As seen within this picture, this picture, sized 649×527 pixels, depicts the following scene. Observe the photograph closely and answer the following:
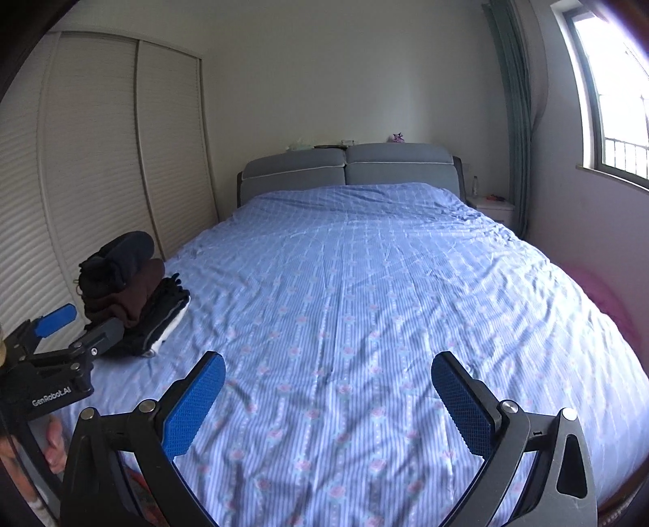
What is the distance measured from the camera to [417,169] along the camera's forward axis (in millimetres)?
1722

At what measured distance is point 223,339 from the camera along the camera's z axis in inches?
20.73

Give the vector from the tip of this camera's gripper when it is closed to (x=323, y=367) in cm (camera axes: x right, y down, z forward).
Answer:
(-0.9, 12.7, 31.6)

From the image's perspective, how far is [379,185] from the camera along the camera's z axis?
1.633 m

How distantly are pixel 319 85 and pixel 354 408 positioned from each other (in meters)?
2.384

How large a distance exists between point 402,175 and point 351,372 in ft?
5.585

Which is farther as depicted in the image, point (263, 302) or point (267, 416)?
point (263, 302)

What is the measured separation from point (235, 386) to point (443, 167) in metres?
2.025

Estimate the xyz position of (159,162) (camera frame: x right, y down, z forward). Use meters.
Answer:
(-1.301, -0.903, 1.443)

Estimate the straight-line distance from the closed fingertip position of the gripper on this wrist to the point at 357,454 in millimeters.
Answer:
266

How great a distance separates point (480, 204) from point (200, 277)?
2106 millimetres

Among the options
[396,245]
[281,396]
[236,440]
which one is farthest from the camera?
[396,245]

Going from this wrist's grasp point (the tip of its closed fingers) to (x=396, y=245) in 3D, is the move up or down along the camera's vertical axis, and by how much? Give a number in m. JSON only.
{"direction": "up", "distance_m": 0.160}

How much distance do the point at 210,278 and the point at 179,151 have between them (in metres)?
1.644

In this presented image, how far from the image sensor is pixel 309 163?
1878 millimetres

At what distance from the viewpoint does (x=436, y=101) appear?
5.460 feet

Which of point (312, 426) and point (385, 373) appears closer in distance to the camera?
point (312, 426)

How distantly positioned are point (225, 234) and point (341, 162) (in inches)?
44.65

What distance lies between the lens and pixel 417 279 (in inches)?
26.53

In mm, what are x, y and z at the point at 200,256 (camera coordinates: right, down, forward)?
(-572, -105, 1009)

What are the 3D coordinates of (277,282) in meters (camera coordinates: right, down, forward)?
(-0.152, 0.009, 0.735)

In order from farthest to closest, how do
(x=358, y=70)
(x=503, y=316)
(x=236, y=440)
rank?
(x=358, y=70), (x=503, y=316), (x=236, y=440)

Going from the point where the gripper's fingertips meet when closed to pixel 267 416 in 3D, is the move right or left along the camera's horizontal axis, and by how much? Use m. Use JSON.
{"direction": "left", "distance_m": 0.102}

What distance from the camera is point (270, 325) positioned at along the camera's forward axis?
56.1cm

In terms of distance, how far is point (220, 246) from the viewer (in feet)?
3.553

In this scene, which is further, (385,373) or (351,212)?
(351,212)

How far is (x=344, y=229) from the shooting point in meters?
1.091
